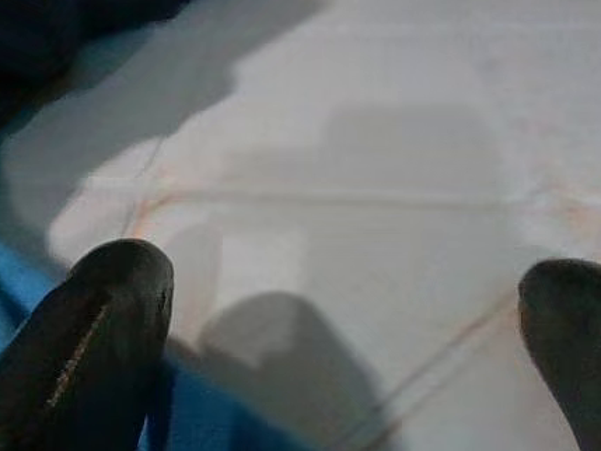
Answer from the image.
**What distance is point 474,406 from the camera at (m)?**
~0.100 m

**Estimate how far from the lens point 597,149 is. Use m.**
~0.164 m

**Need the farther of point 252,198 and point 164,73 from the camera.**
point 164,73

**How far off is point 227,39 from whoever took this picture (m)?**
~0.256 m

